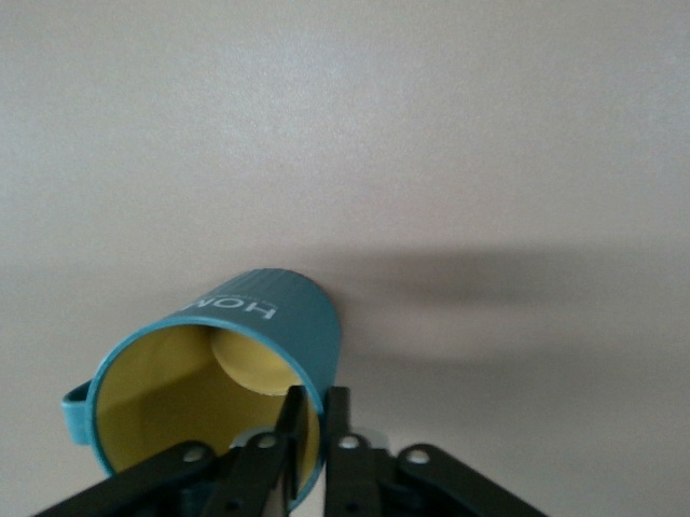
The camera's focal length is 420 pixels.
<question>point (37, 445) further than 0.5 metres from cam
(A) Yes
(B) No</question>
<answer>B</answer>
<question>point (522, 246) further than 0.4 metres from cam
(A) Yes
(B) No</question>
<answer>B</answer>
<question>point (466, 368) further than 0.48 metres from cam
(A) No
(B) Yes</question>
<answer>A</answer>
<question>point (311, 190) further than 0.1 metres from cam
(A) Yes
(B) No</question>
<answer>A</answer>
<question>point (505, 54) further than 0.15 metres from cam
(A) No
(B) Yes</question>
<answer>B</answer>
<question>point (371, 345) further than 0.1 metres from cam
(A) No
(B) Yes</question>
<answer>B</answer>
